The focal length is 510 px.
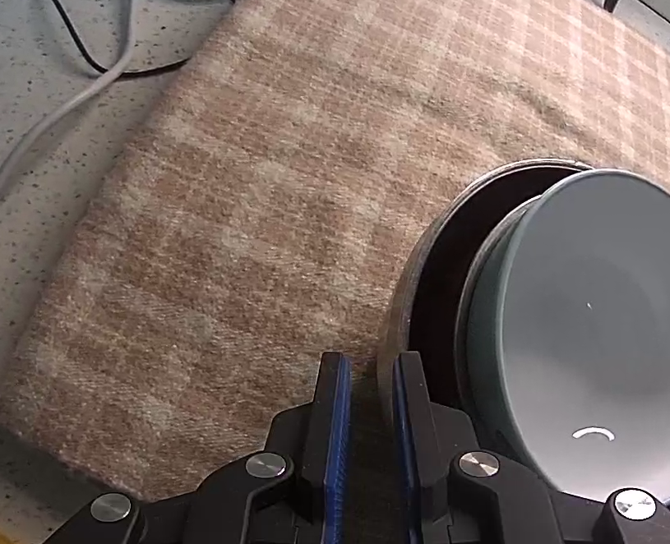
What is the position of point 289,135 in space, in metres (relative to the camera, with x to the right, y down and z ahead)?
(-0.022, -0.065, 0.234)

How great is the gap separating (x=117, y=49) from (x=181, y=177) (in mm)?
119

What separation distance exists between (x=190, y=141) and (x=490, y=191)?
0.137m

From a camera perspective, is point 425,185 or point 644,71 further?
point 644,71

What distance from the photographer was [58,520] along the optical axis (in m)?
0.177

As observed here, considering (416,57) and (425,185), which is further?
(416,57)

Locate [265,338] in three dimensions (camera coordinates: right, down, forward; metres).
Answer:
(-0.028, 0.027, 0.202)

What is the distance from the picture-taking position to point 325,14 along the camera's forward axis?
0.858ft

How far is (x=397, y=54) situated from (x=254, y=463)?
0.797 feet

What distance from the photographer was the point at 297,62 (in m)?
0.249

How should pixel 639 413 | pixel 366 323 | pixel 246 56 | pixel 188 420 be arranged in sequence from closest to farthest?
1. pixel 639 413
2. pixel 188 420
3. pixel 366 323
4. pixel 246 56

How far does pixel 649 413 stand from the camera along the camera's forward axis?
0.131m

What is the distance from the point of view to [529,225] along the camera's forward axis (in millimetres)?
131

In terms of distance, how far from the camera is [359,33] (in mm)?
263

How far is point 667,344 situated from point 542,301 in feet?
0.178

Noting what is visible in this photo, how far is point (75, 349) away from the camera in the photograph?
181 mm

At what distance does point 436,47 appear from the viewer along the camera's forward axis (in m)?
0.274

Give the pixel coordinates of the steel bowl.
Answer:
(405,315)
